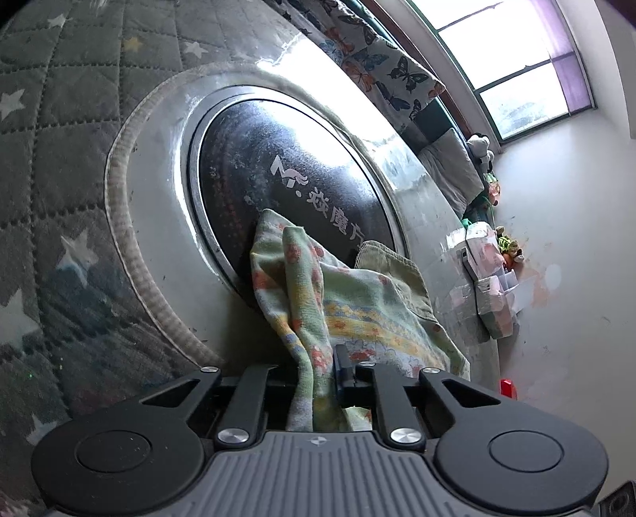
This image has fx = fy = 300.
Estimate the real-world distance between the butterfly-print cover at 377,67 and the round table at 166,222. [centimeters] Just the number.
181.6
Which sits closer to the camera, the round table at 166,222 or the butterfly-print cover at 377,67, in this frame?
round table
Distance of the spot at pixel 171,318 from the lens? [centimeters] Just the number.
12.3
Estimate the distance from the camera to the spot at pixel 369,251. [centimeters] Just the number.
25.7
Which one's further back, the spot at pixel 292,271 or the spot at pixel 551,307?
spot at pixel 551,307
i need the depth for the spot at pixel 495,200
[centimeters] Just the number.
216.4
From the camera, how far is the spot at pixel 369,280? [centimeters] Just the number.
21.2
